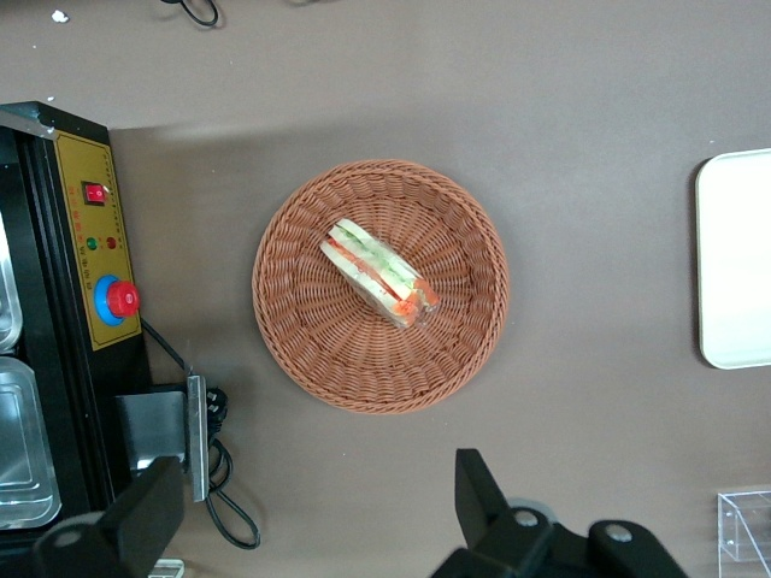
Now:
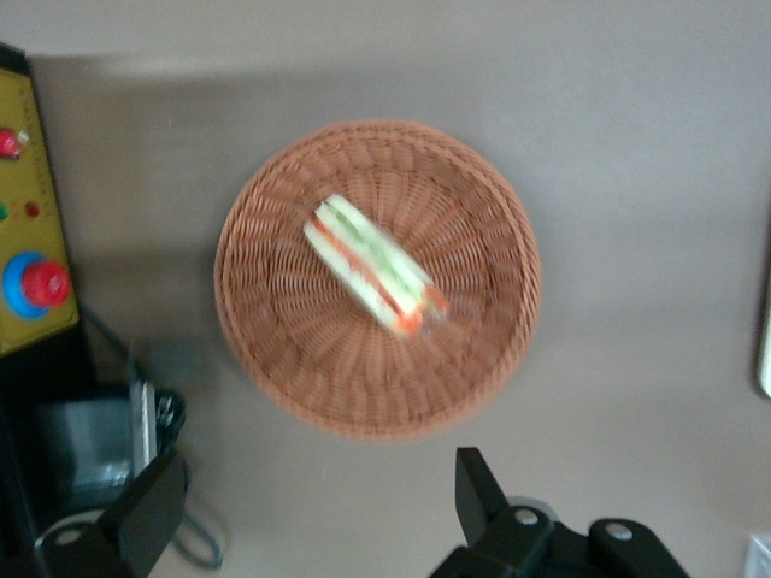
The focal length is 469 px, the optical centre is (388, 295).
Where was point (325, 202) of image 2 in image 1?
[336, 225]
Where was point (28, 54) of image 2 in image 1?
[108, 128]
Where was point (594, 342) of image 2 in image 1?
[561, 327]
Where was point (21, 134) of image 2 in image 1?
[104, 187]
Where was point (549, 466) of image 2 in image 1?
[535, 437]
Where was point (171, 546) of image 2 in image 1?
[216, 529]
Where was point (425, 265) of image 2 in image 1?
[418, 270]
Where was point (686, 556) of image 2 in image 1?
[662, 513]
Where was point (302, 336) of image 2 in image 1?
[322, 335]
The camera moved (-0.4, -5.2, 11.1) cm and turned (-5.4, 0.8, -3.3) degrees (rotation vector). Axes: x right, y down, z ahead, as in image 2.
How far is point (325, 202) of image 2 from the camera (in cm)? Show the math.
Same point in image 1: (336, 225)
Lens distortion: small
Corrected for the turn = (336, 225) rotated by (5.4, -0.8, 3.3) degrees = (334, 176)
Shift in y = 176 - 202 = -26 px
Pixels from centre = 176 - 295 = -119 px
Depth = (focal length * move down - pixels from centre * move ahead) / shift = (469 * (-5.2) - (-119) * 11.1) / (-26) = (-2438.8 - (-1320.9)) / (-26) = -1117.9 / (-26) = 43.0 cm
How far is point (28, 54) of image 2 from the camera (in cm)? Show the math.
Same point in image 1: (108, 128)
Lens distortion: small
Corrected for the turn = (108, 128) rotated by (5.4, -0.8, 3.3) degrees = (99, 57)
Shift in x = 99 - 28 = 71 px
Pixels from centre = 99 - 388 = -289 px
Depth = (focal length * move right - pixels from centre * move ahead) / shift = (469 * (-0.4) - (-289) * 11.1) / 71 = (-187.6 - (-3207.9)) / 71 = 3020.3 / 71 = 42.5 cm
